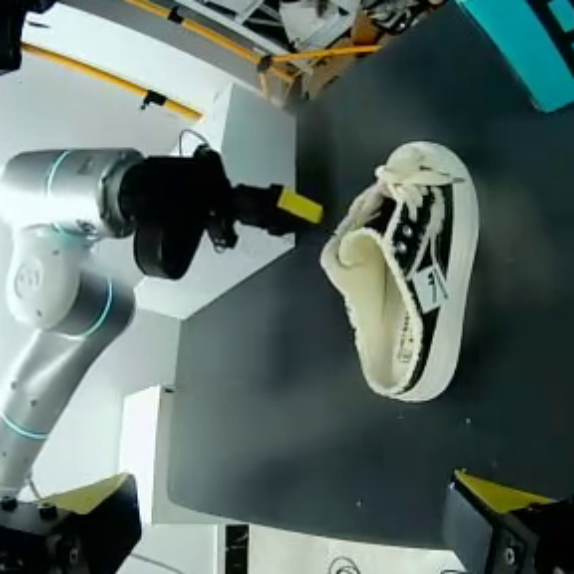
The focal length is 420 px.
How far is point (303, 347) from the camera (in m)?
0.530
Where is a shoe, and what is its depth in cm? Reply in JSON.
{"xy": [397, 258], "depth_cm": 31.8}
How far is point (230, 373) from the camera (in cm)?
66.3
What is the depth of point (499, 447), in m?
0.301
